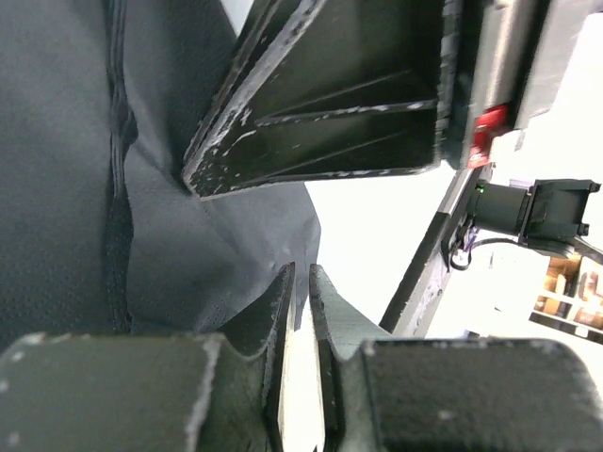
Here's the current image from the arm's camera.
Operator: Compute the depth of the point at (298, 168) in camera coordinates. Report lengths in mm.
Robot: 122
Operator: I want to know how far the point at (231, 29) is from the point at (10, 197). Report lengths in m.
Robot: 0.09
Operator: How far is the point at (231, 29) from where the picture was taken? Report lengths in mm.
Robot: 129
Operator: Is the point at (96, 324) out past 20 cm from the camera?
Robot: no
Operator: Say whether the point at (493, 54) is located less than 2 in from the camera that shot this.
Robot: no
